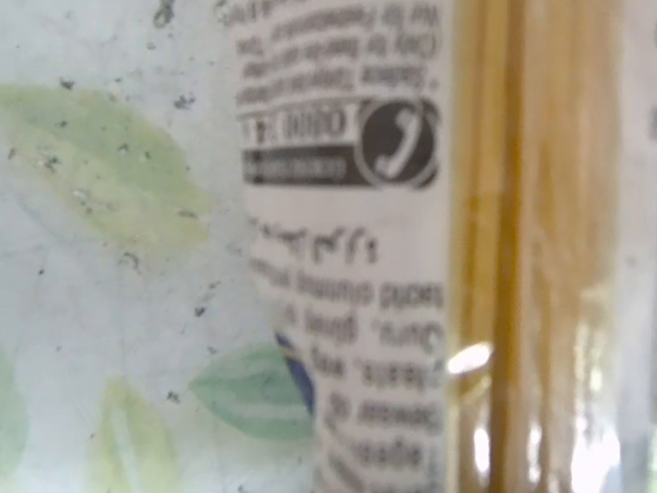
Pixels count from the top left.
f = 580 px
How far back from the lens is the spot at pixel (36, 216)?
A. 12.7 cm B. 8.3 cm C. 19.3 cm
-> A. 12.7 cm
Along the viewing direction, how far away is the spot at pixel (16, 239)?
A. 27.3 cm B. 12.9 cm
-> B. 12.9 cm
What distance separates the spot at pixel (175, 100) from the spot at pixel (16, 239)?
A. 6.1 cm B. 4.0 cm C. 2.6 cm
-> B. 4.0 cm
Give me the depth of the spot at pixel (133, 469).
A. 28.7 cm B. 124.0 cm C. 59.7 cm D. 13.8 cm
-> D. 13.8 cm
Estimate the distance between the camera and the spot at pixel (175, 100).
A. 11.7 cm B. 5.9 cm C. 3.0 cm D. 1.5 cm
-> A. 11.7 cm
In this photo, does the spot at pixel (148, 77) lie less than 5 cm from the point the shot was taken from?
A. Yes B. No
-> B. No
